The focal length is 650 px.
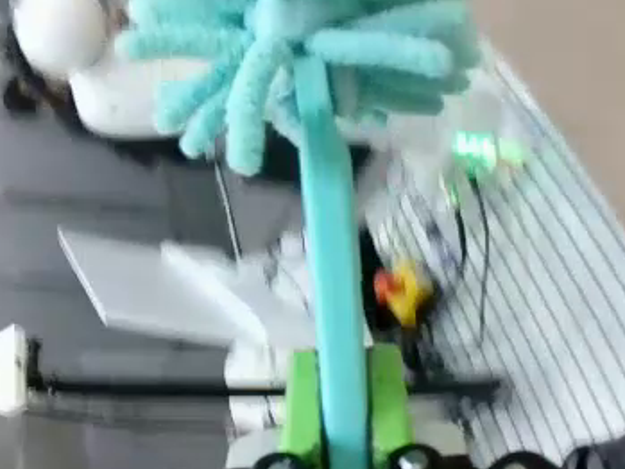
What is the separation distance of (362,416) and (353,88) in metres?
0.068

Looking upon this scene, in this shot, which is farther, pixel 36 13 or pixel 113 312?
pixel 113 312

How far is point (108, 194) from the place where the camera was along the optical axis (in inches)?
148.82

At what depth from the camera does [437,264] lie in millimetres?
1082

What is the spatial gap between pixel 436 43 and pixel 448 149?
85.2 centimetres

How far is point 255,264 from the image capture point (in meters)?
1.242

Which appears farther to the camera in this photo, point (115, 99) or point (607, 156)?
point (115, 99)

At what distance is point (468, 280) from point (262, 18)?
3.106 ft

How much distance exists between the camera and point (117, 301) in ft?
2.930

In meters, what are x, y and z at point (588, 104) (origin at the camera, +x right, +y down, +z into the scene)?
(0.313, -0.143, 0.674)

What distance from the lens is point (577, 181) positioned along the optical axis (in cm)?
85.3

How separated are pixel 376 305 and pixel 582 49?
1.975 feet

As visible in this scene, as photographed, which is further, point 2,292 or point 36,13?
point 2,292

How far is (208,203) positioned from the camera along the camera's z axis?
163.46 inches

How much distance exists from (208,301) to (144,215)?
9.452ft

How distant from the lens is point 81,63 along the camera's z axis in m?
0.712

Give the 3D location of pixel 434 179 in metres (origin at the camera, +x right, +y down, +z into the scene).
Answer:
(0.194, -0.086, 1.011)

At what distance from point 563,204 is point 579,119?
0.217 m

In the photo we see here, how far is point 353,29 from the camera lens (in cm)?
12.8

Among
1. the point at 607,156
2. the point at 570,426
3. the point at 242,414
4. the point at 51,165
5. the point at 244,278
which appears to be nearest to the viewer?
the point at 607,156

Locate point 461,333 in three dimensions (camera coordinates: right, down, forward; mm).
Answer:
(243, 163, 1028)

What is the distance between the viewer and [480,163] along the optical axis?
3.193 feet

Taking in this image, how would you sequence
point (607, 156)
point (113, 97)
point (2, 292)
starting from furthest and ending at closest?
point (2, 292) → point (113, 97) → point (607, 156)
